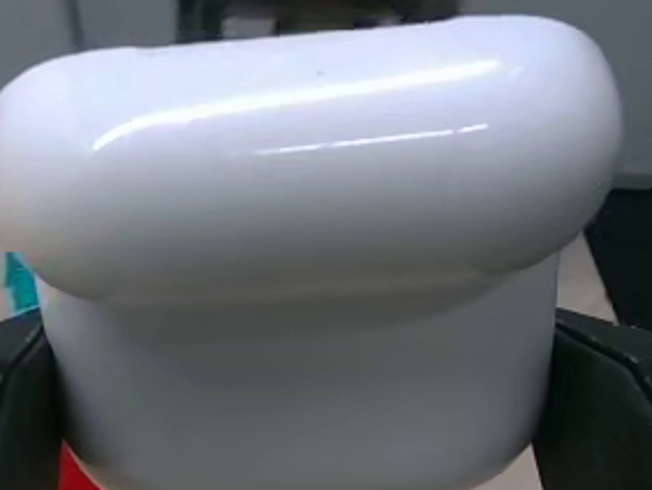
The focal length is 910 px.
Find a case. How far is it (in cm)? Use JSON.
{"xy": [297, 255], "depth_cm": 7.1}
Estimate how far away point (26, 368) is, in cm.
8.2
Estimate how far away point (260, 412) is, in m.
0.086
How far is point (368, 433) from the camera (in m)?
0.086
